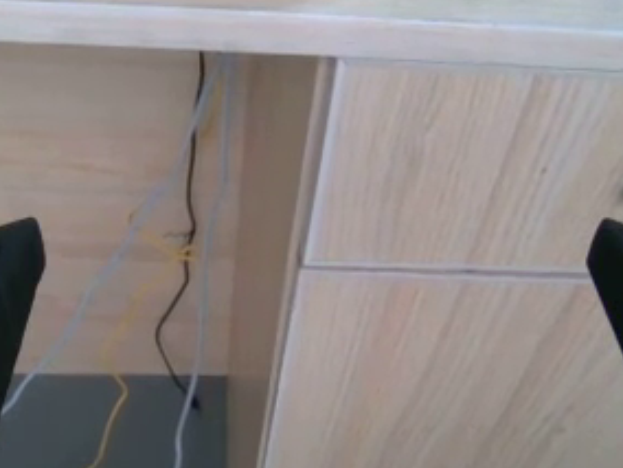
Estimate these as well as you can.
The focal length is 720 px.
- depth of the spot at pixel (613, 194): 0.39 m
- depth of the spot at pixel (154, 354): 1.21 m
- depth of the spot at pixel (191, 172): 0.94 m
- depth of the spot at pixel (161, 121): 0.89 m
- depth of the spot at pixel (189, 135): 0.91 m
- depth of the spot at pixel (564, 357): 0.51 m
